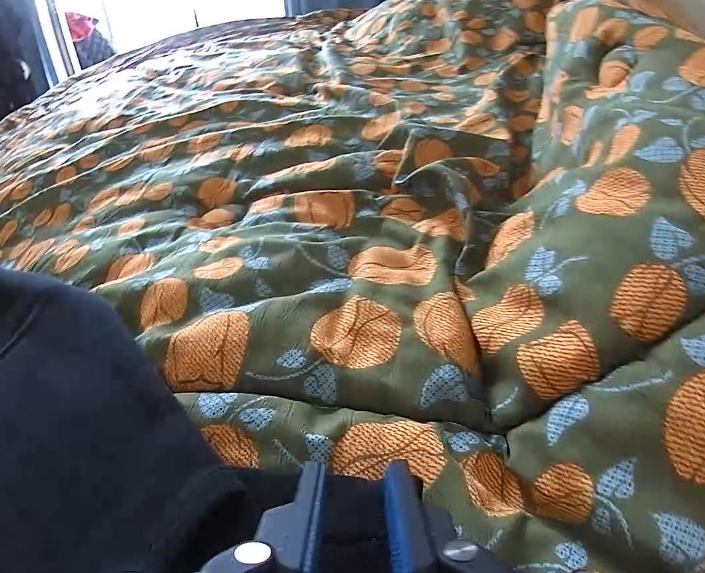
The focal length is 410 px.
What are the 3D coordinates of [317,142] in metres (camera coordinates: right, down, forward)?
(-0.033, -0.142, 0.384)

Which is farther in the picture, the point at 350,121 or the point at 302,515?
the point at 350,121

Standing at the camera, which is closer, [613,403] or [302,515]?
[302,515]

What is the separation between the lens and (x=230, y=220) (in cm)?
32.6

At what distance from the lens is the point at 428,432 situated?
0.158 metres

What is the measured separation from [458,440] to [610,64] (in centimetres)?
28.9

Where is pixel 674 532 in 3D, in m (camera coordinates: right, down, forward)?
(0.101, 0.069, 0.080)

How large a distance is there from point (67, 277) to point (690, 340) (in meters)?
0.395

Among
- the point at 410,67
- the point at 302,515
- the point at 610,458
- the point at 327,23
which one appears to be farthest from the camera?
the point at 327,23

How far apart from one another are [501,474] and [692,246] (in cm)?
12.1

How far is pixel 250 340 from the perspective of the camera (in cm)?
19.2

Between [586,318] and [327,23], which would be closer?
[586,318]

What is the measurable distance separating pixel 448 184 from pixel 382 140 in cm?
11.9

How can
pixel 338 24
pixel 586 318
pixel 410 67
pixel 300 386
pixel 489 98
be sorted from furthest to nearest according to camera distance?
pixel 338 24 → pixel 410 67 → pixel 489 98 → pixel 300 386 → pixel 586 318

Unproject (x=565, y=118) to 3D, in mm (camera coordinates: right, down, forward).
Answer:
(163, -140, 273)

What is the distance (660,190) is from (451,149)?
20.0cm

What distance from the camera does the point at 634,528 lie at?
0.090 m

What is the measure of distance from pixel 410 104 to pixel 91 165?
0.430m

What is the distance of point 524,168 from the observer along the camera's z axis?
1.048 feet

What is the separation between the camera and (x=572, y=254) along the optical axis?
16.1cm

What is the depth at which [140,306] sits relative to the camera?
0.743ft

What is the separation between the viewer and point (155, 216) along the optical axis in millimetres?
335

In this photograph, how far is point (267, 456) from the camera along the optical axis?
6.09 inches
